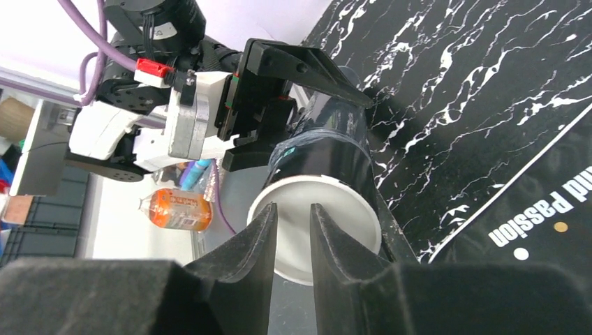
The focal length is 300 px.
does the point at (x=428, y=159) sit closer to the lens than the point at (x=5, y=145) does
Yes
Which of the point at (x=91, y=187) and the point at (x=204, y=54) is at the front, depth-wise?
The point at (x=204, y=54)
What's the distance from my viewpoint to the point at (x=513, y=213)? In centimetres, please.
28.3 cm
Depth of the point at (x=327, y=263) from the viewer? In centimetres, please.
8.7 cm
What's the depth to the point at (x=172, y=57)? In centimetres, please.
29.1 cm
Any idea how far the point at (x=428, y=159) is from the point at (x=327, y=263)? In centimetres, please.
33.3 cm
